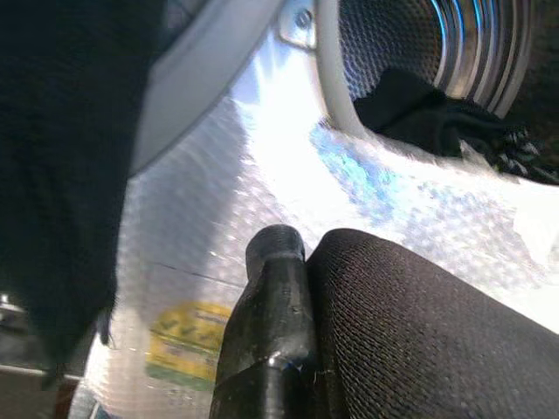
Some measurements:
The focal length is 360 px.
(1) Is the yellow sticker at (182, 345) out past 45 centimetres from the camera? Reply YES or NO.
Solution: NO.
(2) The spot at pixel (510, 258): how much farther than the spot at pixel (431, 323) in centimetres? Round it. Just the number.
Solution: 17
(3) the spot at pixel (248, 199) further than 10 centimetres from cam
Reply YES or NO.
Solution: YES.
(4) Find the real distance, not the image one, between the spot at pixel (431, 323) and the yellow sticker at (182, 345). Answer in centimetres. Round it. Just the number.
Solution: 23
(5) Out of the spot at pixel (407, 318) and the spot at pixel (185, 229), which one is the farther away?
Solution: spot at pixel (185, 229)
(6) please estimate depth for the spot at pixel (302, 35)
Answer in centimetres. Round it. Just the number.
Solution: 21
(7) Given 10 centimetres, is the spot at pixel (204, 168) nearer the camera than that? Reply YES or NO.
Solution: NO.
